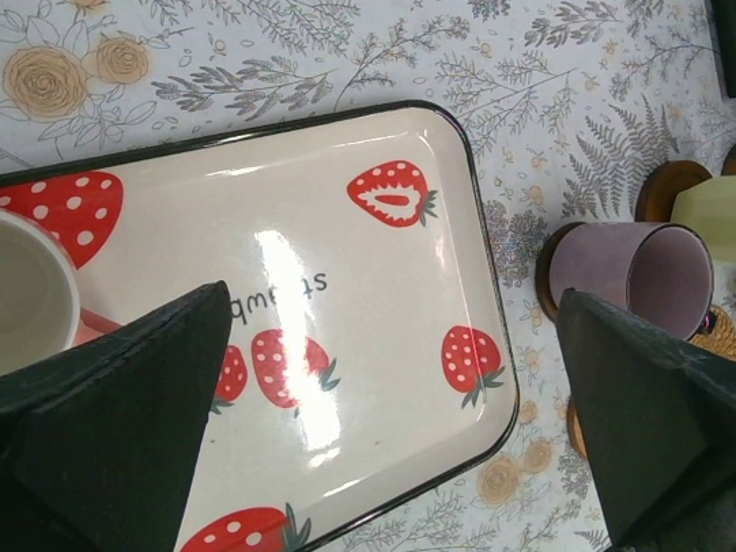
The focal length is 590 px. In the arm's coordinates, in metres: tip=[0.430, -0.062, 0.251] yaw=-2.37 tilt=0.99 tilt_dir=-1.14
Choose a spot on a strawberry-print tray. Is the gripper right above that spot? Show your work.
Strawberry-print tray: at (317, 211)
Going straight down, the gripper lands at: (223, 273)
Error right in the picture ≈ 0.058 m
Error up in the picture ≈ 0.040 m
Picture right, in the arm's axes = (cos(yaw), sin(yaw)) = (cos(-2.37), sin(-2.37)) = (-0.717, -0.697)
Picture up, in the arm's axes = (-sin(yaw), cos(yaw)) = (0.697, -0.717)
Move = error right × picture right + error up × picture up = 0.058 × (-0.717, -0.697) + 0.040 × (0.697, -0.717) = (-0.014, -0.069) m
New position = tip + move = (0.430, -0.062) + (-0.014, -0.069) = (0.416, -0.131) m
Distance to move = √((-0.014)² + (-0.069)²) = 0.070 m
Lined up (within 0.02 m)? 0.070 ≥ 0.02, so no
